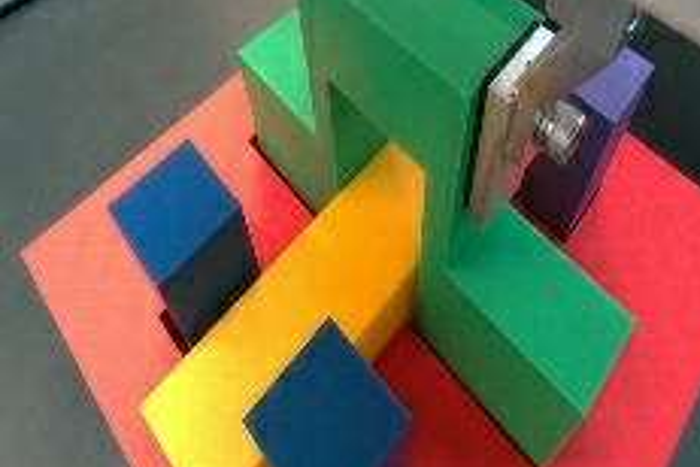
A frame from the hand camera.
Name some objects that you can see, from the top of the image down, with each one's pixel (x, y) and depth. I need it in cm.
1. purple block: [556, 195]; 19.4 cm
2. blue block: [183, 222]; 14.3 cm

